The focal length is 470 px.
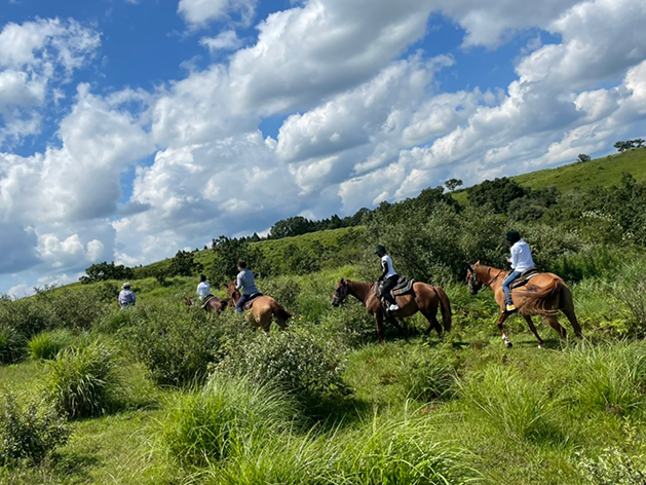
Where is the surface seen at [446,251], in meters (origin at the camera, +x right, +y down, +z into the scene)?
(4.48, 0.33, 17.32)

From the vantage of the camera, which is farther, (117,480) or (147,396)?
(147,396)

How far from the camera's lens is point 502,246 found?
17.2 metres

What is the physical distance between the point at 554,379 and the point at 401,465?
4199 mm

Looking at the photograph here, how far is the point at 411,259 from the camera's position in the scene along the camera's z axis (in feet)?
56.5

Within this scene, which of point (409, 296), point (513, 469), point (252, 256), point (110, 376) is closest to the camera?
point (513, 469)

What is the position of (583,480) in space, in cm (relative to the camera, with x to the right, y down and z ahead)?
(245, 224, 451)

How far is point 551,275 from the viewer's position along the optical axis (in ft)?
33.2

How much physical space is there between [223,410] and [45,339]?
1081 centimetres

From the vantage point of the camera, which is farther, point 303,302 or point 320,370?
point 303,302

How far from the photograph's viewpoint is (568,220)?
25199mm

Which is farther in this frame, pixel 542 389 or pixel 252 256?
pixel 252 256

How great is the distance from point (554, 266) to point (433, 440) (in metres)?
13.7

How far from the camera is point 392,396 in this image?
7312mm

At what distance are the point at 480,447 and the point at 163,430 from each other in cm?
364

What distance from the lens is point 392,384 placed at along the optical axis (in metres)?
7.91

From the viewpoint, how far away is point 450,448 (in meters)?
4.13

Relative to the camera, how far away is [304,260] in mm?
33711

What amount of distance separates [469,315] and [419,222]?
561 centimetres

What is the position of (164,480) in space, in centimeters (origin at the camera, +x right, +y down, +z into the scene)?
(-175, 263, 524)

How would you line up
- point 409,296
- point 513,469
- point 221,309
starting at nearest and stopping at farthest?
point 513,469, point 409,296, point 221,309

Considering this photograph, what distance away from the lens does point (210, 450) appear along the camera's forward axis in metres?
5.27

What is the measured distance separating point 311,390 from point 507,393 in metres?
2.82
